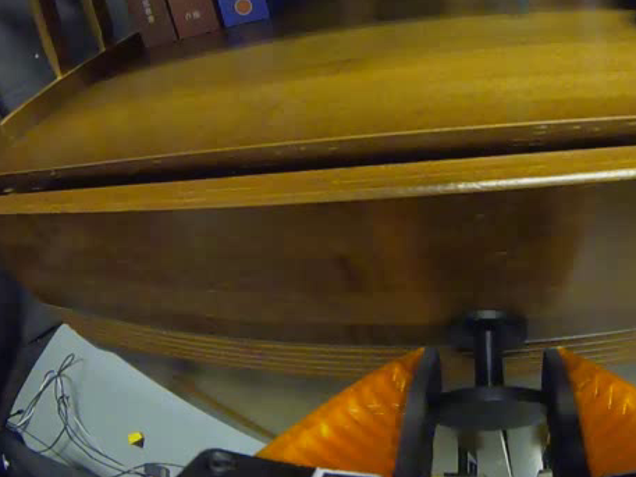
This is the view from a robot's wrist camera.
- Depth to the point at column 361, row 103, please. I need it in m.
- ~0.131 meters
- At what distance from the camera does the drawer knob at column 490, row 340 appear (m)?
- ~0.123 meters
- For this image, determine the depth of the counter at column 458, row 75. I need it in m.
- ~0.129 meters
